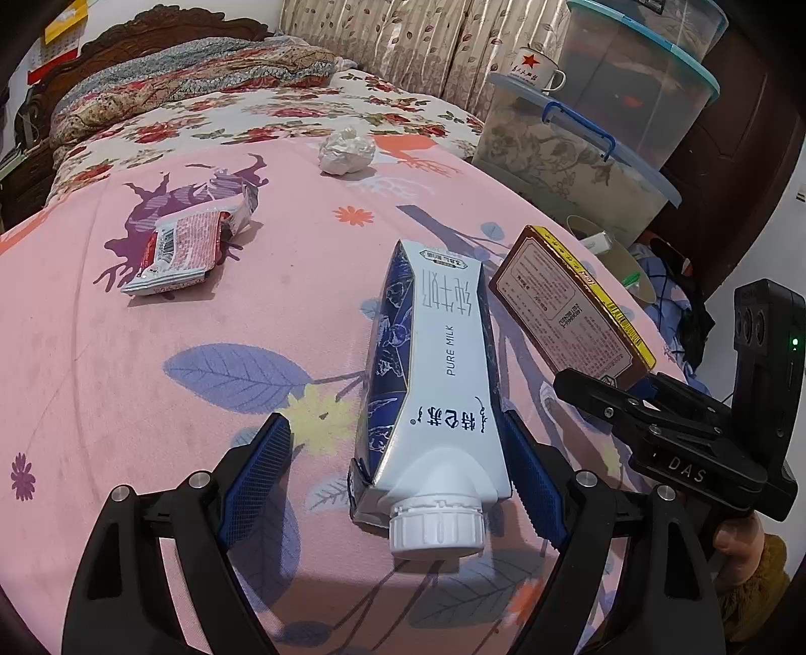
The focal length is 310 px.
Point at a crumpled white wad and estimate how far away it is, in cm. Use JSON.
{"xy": [346, 150], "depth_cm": 27.1}
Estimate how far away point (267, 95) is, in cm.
81.4
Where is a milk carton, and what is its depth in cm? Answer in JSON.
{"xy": [439, 363], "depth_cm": 10.3}
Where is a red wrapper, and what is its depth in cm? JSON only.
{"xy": [182, 247], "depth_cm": 16.0}
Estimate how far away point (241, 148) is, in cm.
31.5
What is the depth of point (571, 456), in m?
0.153
